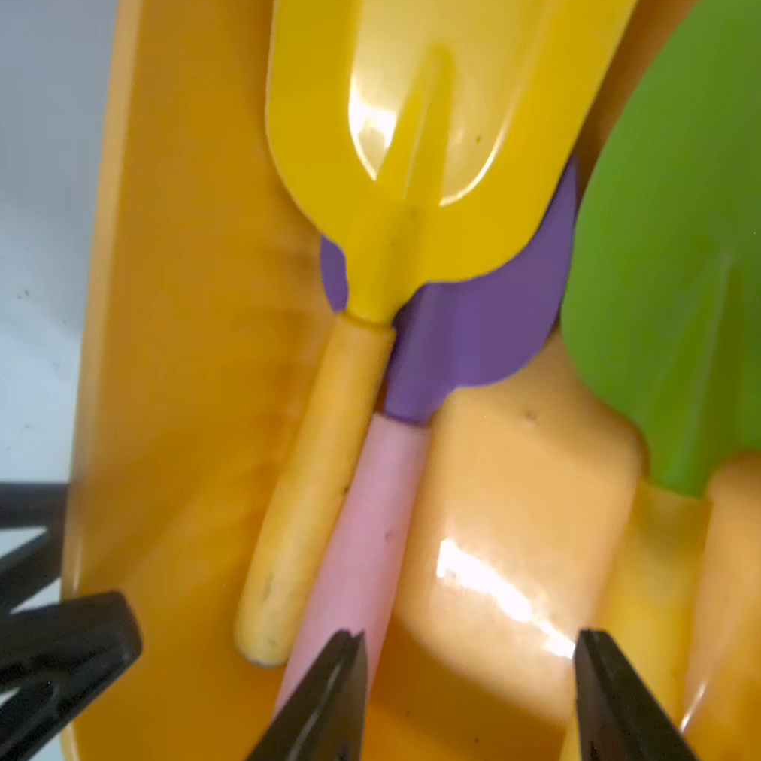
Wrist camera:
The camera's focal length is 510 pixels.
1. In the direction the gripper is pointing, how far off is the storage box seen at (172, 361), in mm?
Moving straight along its axis, the tool tip reaches the level of the storage box seen at (172, 361) after 45 mm.
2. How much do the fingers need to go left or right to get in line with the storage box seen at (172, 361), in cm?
Seen from the wrist camera, the storage box seen at (172, 361) is offset from the fingertips by 6.8 cm to the left.
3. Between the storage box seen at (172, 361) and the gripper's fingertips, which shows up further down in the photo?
In the photo, the gripper's fingertips appear further down.
